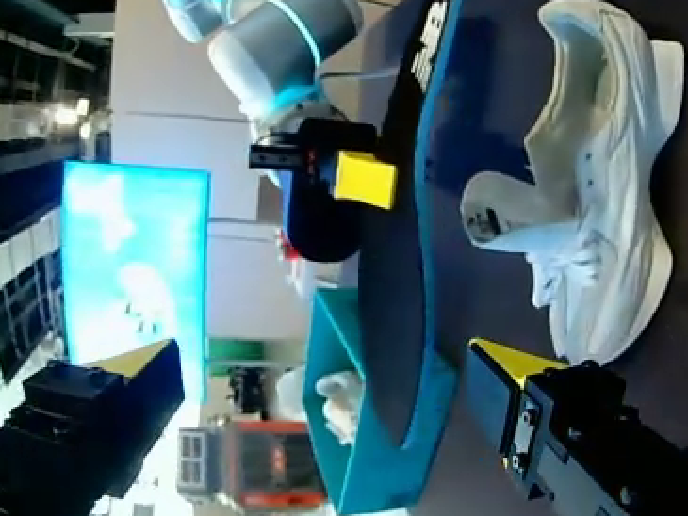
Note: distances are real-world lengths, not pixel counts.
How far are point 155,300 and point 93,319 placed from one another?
0.31 meters

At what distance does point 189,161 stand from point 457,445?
84.56 inches

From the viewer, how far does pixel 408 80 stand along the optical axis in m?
0.19

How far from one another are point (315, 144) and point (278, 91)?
16.4cm

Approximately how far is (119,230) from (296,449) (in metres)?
2.40

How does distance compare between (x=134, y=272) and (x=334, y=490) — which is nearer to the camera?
(x=334, y=490)

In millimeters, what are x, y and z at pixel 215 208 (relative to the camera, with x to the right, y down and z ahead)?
(-784, -293, 2341)

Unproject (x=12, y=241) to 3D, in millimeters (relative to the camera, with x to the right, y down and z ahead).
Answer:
(-4596, -10, 4153)

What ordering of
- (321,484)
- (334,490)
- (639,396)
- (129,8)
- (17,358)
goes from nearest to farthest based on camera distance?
(639,396)
(334,490)
(129,8)
(321,484)
(17,358)

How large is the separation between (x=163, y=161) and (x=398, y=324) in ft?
7.58

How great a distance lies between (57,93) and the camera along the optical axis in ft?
15.38

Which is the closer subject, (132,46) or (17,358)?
(132,46)

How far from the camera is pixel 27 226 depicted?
4502 millimetres

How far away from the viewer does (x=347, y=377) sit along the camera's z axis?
2.587 feet

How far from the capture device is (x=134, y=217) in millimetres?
1457

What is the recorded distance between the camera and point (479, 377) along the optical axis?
10.5 cm

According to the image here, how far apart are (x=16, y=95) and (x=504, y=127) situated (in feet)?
19.56

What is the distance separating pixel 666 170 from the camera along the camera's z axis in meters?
0.24

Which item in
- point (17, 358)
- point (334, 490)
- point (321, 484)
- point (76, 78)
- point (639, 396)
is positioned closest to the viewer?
point (639, 396)

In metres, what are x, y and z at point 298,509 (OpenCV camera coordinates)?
(-0.341, 2.137, 2.858)

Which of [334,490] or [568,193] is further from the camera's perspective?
[334,490]

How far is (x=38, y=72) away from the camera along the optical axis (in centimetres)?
408.0

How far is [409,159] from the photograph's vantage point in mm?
173
